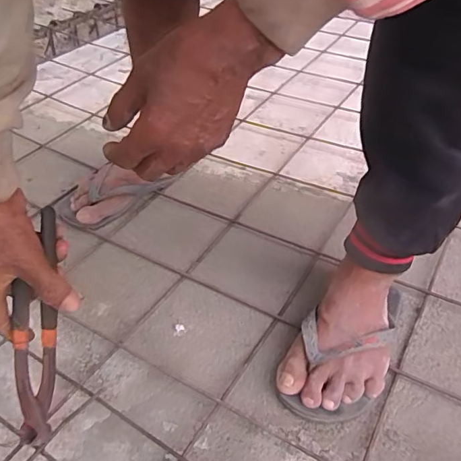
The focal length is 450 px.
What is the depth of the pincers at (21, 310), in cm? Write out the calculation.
Endpoints: (40, 211), (35, 444)
True span ~ 22.3 cm
Apparent span = sqrt((40 - 35)**2 + (444 - 211)**2) = 233 px
Distance = focal length * true span / apparent span = 450 * 22.3 / 233 = 43.1 cm
